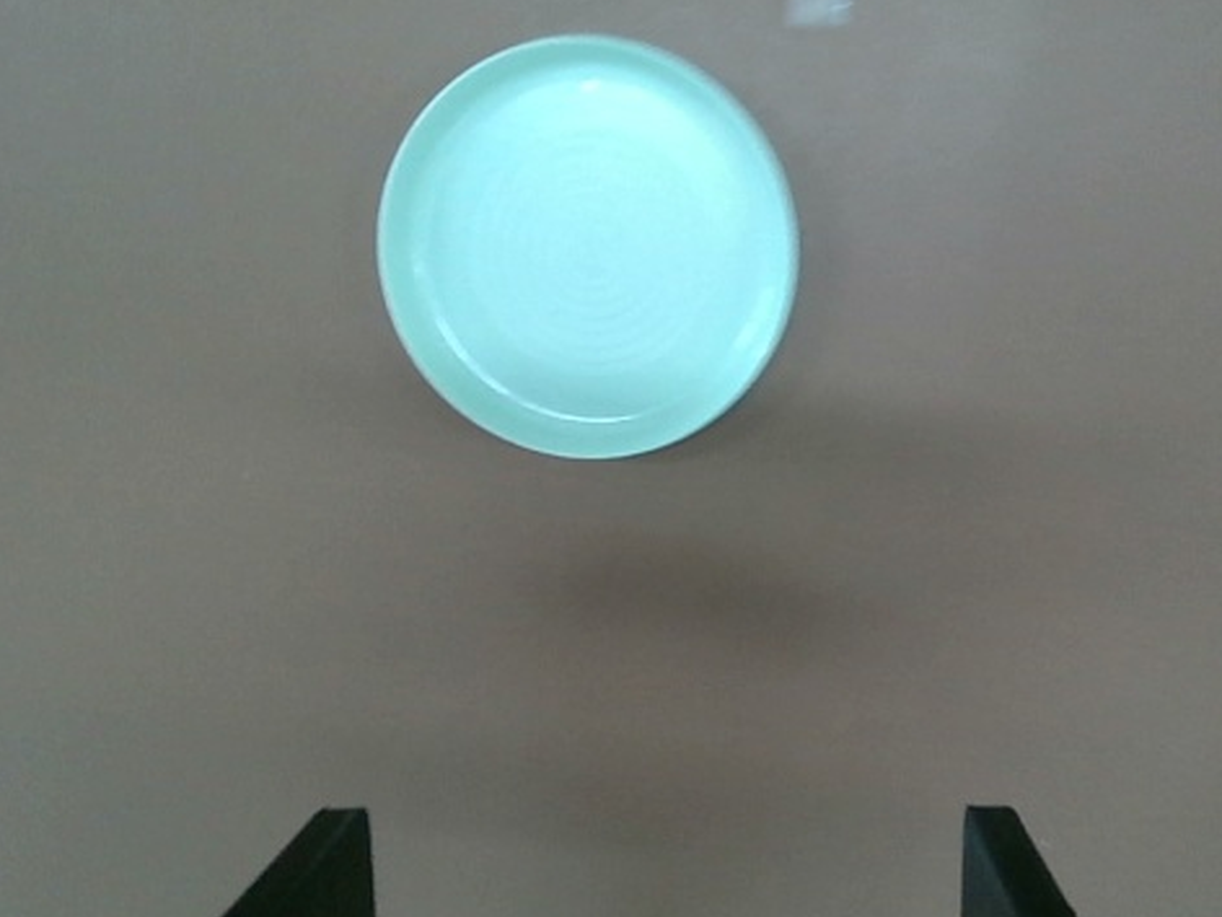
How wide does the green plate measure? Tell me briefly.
It measures about 7.3 inches.
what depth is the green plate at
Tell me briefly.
Roughly 18.0 inches from the viewpoint.
